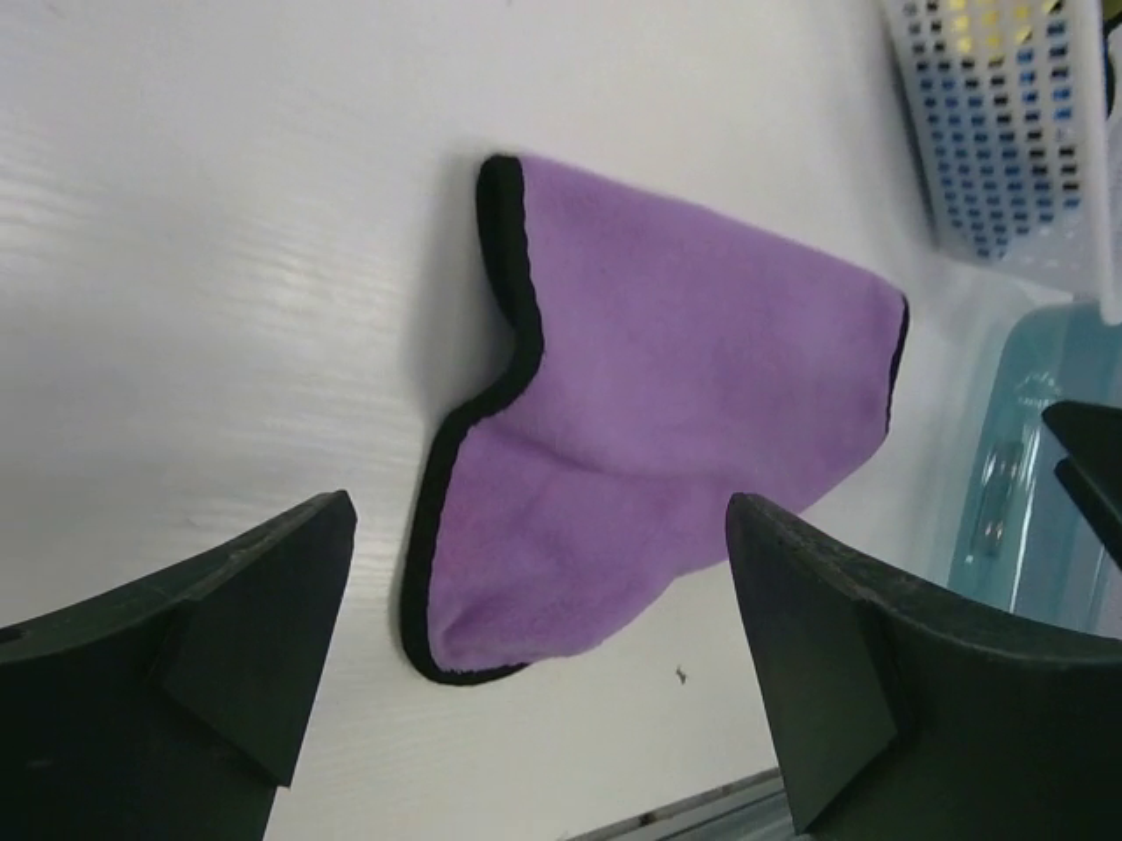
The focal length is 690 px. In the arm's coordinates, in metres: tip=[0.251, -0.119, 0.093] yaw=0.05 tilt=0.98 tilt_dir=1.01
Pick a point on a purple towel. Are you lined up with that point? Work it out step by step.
Purple towel: at (703, 360)
Where the gripper would land, going straight down: (371, 454)
Gap right in the image ~ 0.161 m
Gap up in the image ~ 0.025 m
Image right, in the arm's axes = (cos(yaw), sin(yaw)) = (cos(0.05), sin(0.05)) = (0.999, 0.050)
Image up, in the arm's axes = (-sin(yaw), cos(yaw)) = (-0.050, 0.999)
Move = gap right * image right + gap up * image up = 0.161 * (0.999, 0.050) + 0.025 * (-0.050, 0.999) = (0.160, 0.033) m
Goal = tip + move = (0.251, -0.119) + (0.160, 0.033) = (0.411, -0.086) m
Distance to move = sqrt(0.160**2 + 0.033**2) = 0.163 m
Lined up (within 0.02 m)? 0.163 >= 0.02, so no
